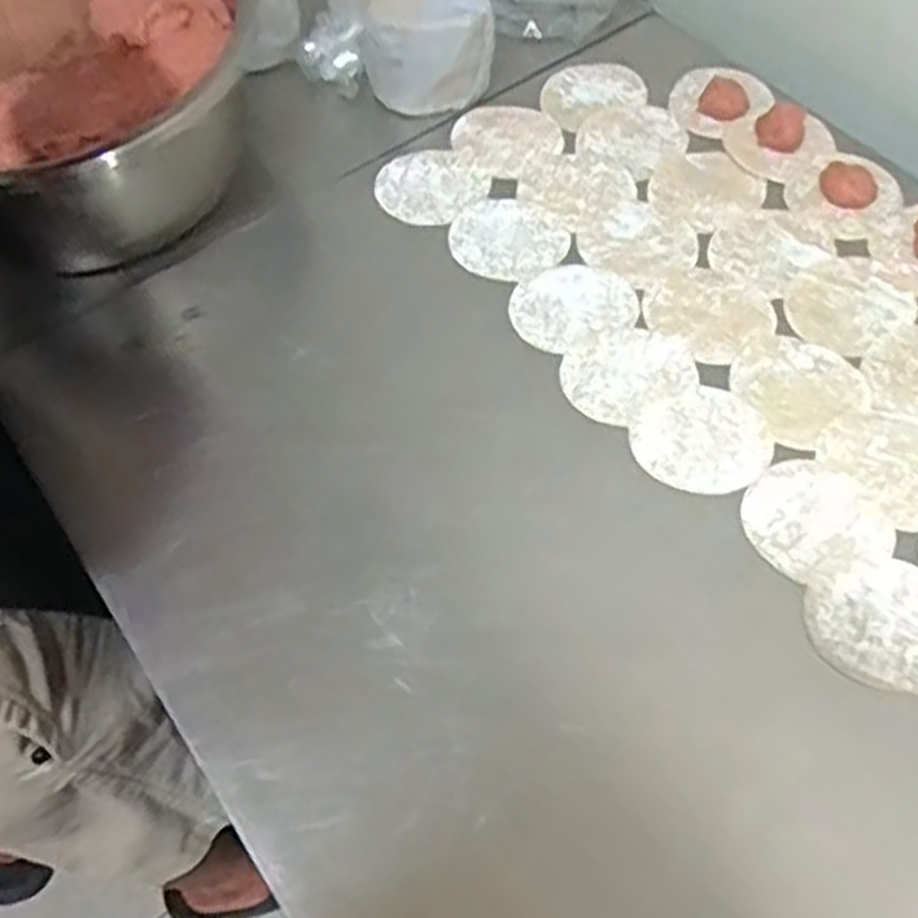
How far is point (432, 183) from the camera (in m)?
0.71
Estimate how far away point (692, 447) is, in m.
0.58
